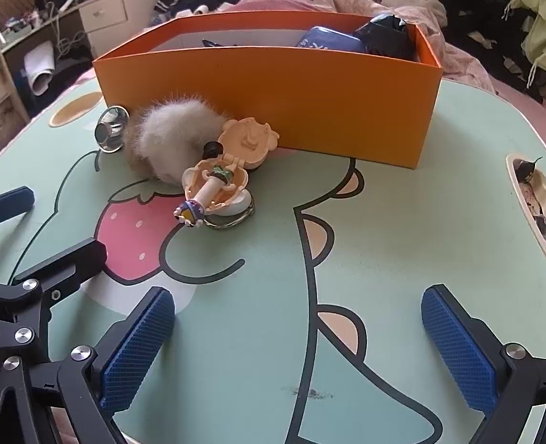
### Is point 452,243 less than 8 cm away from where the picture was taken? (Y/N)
N.

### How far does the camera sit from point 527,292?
10.0 cm.

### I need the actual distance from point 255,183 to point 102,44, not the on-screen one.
165.8 cm.

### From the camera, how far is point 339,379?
9.4 cm.

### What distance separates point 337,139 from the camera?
16.4 cm.

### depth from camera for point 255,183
16.3 cm.

